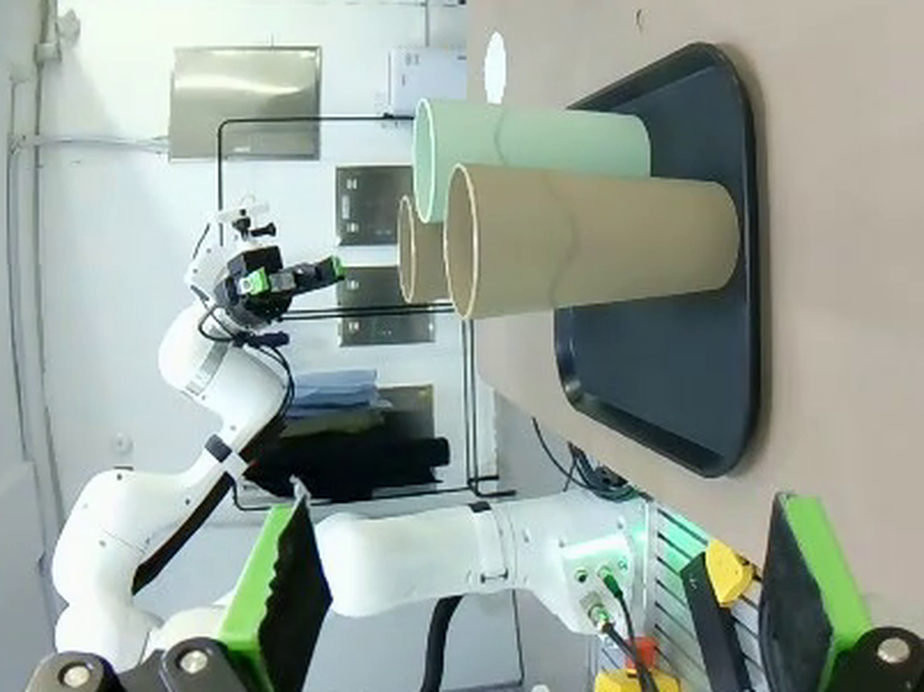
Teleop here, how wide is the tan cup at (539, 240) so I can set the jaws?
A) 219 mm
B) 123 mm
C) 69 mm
C)
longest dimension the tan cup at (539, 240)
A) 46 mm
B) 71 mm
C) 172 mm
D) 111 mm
C)
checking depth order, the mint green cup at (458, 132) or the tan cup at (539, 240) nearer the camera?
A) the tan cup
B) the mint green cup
A)
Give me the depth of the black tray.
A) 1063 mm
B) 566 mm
B)
